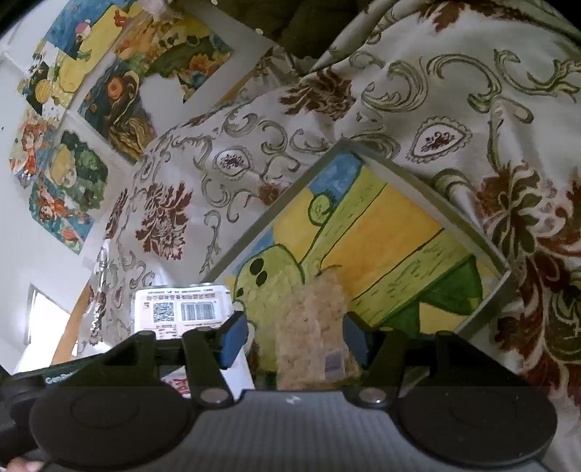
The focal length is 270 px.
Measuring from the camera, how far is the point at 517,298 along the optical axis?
0.112 m

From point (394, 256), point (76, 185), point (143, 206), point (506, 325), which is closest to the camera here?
point (506, 325)

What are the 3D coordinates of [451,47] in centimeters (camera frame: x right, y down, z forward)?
(13.2, -17.3, 14.7)

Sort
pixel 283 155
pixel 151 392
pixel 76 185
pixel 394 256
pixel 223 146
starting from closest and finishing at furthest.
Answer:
pixel 151 392 → pixel 394 256 → pixel 283 155 → pixel 223 146 → pixel 76 185

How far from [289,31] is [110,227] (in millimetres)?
679

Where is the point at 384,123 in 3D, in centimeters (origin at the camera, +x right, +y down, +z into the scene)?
(9.7, -14.0, 25.8)

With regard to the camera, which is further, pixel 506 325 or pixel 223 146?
pixel 223 146

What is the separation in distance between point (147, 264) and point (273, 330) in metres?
0.333

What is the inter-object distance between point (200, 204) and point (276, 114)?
19.5cm

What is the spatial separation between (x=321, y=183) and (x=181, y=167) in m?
0.306

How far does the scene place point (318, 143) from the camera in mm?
338

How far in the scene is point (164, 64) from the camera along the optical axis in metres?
0.648

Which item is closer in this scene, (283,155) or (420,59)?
(420,59)

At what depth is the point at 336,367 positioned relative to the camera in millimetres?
152

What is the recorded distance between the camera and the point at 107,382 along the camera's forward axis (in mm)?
49

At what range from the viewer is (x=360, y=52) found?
0.277 m

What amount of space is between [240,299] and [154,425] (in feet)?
0.992

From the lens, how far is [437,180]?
169 mm

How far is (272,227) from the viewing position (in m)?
0.346

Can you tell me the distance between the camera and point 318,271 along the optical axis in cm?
26.1

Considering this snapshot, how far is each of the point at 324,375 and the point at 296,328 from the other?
0.054m

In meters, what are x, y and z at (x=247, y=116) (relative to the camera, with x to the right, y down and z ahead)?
(-0.080, -0.234, 0.415)

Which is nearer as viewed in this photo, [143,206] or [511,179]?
[511,179]
